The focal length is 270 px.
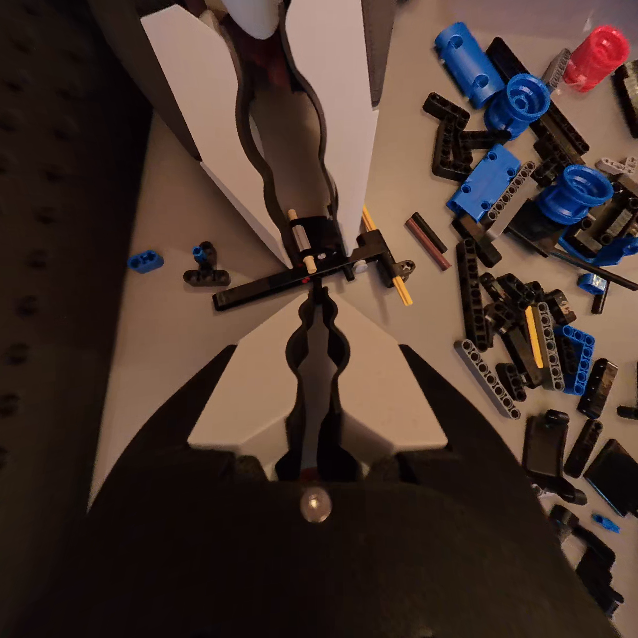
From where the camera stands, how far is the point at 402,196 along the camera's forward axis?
0.571ft

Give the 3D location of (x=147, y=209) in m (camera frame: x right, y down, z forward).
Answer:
(-0.098, -0.062, 0.152)

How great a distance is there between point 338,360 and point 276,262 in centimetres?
7.9

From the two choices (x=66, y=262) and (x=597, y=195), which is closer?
(x=66, y=262)

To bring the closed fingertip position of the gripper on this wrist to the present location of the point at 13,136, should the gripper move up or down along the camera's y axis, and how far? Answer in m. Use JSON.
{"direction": "up", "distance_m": 0.072}

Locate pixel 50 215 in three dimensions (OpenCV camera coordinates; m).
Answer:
(-0.127, -0.049, 0.126)

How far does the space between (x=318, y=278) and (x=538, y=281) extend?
0.489 ft

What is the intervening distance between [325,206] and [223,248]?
6.7cm

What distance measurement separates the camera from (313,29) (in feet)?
0.284

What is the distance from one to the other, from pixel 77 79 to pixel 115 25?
0.260 feet

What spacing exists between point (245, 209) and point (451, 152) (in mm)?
151

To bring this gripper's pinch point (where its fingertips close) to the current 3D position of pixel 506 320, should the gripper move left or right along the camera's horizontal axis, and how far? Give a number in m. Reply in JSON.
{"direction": "right", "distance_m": 0.114}

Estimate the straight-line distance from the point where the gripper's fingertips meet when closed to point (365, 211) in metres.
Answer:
0.057

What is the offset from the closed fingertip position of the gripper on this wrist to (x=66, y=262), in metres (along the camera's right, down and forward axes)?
(-0.119, -0.012, -0.027)

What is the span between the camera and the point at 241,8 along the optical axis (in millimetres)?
99

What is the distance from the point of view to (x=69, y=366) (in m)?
0.123

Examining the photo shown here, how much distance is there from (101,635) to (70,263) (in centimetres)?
14.4

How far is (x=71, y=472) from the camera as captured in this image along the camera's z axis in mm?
123

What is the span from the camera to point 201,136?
10.4 cm

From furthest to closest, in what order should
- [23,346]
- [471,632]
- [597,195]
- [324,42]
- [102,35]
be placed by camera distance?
1. [597,195]
2. [102,35]
3. [23,346]
4. [324,42]
5. [471,632]

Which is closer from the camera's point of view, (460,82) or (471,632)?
(471,632)

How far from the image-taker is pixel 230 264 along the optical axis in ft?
0.507

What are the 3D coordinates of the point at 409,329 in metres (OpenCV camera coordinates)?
(0.055, 0.007, 0.164)

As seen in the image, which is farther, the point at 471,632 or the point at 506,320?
the point at 506,320

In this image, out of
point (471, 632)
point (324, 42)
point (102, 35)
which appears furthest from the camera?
point (102, 35)

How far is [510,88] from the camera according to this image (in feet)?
0.559

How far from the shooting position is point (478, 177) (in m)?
0.174
